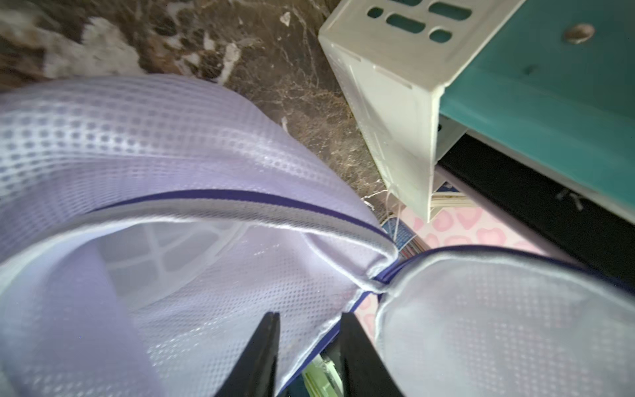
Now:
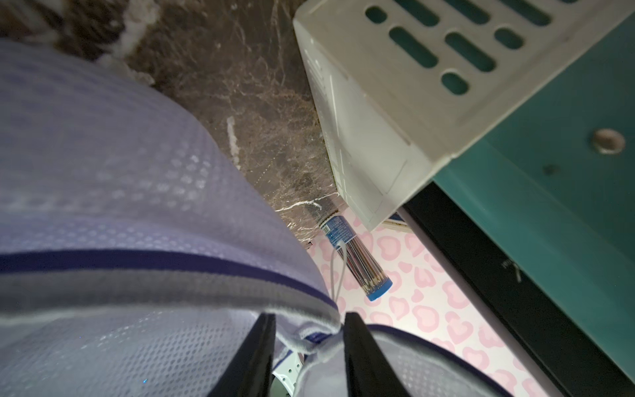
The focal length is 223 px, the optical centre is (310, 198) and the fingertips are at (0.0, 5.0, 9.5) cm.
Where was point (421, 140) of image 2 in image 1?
[418, 79]
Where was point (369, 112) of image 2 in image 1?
[381, 79]
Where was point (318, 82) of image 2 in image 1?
[343, 75]
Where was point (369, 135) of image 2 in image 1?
[388, 99]
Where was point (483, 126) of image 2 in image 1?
[467, 56]
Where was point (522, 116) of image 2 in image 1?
[501, 40]
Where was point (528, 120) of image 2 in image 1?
[507, 41]
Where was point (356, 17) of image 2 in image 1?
[360, 18]
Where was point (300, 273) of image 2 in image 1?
[345, 207]
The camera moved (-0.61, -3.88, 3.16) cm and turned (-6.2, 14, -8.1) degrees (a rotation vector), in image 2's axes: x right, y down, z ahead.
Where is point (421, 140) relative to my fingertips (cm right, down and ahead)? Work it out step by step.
In image 1: (418, 79)
Lens distortion: small, but non-square pixels can throw off triangulation
Depth ≈ 7.9 cm
Right of the camera ≈ 4.0 cm
Down from the camera ≈ -1.9 cm
Offset = (right, down, depth) − fingertips = (4.0, -1.9, 7.9) − (0.0, 5.0, 9.5) = (4.0, -6.9, -1.6) cm
Between the fingers? no
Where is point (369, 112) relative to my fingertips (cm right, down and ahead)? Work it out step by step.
In image 1: (381, 79)
Lens distortion: small, but non-square pixels can throw off triangulation
Depth ≈ 9.2 cm
Right of the camera ≈ 2.5 cm
Down from the camera ≈ -3.3 cm
Offset = (right, down, depth) − fingertips = (2.5, -3.3, 9.2) − (0.0, 5.0, 9.5) = (2.5, -8.3, -0.3) cm
Between the fingers? no
